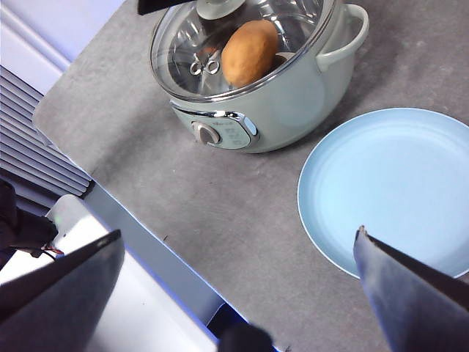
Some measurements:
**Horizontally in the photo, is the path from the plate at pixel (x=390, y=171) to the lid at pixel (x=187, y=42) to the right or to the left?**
Left.

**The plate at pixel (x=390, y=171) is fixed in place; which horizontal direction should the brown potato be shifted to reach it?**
Right.

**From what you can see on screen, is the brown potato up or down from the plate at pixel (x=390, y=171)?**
Up.

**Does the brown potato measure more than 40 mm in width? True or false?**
True.

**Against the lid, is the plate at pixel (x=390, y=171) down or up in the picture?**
Down.

